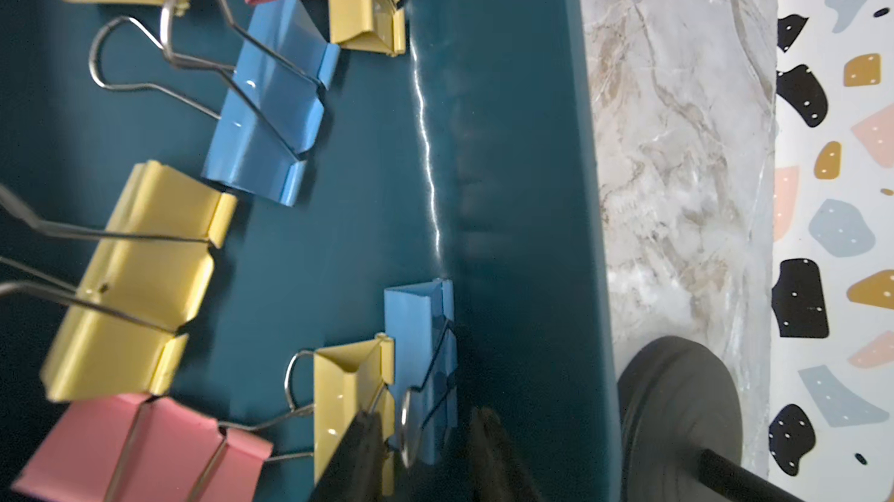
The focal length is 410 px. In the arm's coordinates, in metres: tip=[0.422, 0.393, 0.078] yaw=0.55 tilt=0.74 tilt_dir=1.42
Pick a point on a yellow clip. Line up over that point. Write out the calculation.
Yellow clip: pixel (351, 385)
Where the gripper would land: (372, 383)
Gap right in the image ~ -0.008 m
Gap up in the image ~ 0.002 m
Image right, in the arm's axes = (cos(yaw), sin(yaw)) = (cos(0.55), sin(0.55)) = (0.853, 0.523)
Image up, in the arm's axes = (-sin(yaw), cos(yaw)) = (-0.523, 0.853)
Move = gap right * image right + gap up * image up = -0.008 * (0.853, 0.523) + 0.002 * (-0.523, 0.853) = (-0.008, -0.002) m
Goal = tip + move = (0.422, 0.393) + (-0.008, -0.002) = (0.414, 0.391) m
Distance to move = sqrt((-0.008)**2 + (-0.002)**2) = 0.008 m
Lined up to begin with (within 0.02 m)? 0.008 < 0.02, so yes
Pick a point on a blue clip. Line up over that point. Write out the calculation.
Blue clip: pixel (419, 334)
Where the gripper would land: (372, 383)
Gap right in the image ~ 0.018 m
Gap up in the image ~ 0.011 m
Image right, in the arm's axes = (cos(yaw), sin(yaw)) = (cos(0.55), sin(0.55)) = (0.853, 0.523)
Image up, in the arm's axes = (-sin(yaw), cos(yaw)) = (-0.523, 0.853)
Move = gap right * image right + gap up * image up = 0.018 * (0.853, 0.523) + 0.011 * (-0.523, 0.853) = (0.010, 0.019) m
Goal = tip + move = (0.422, 0.393) + (0.010, 0.019) = (0.432, 0.412) m
Distance to move = sqrt(0.010**2 + 0.019**2) = 0.021 m
Lined up to begin with (within 0.02 m)? 0.021 >= 0.02, so no
